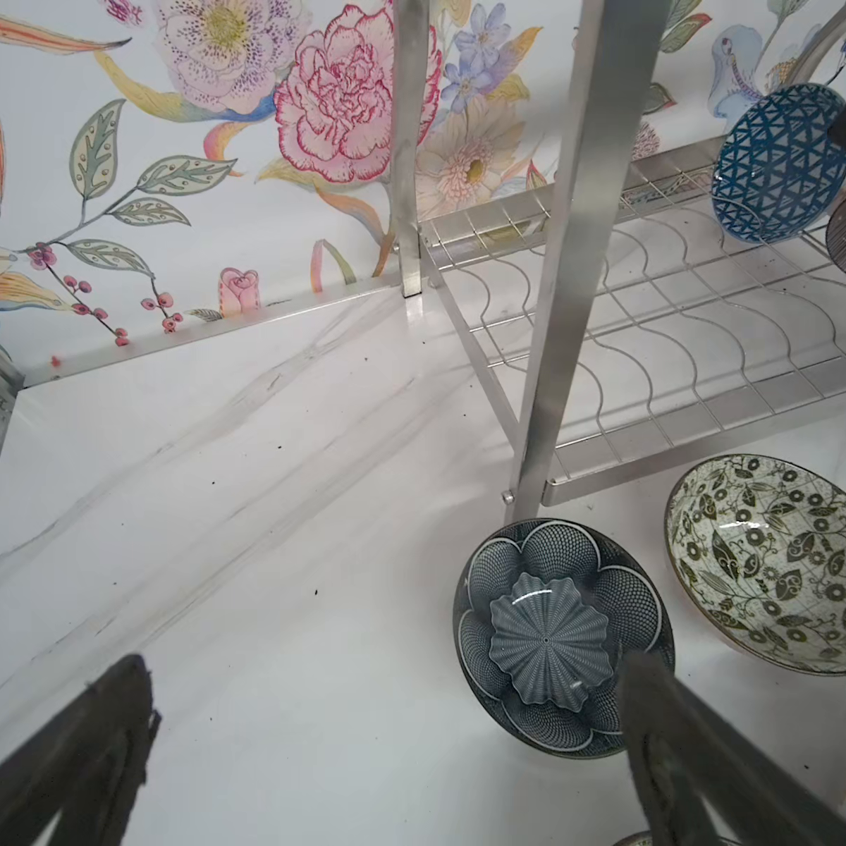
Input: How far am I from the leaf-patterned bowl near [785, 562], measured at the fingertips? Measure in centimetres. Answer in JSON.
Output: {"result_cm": 33.1}
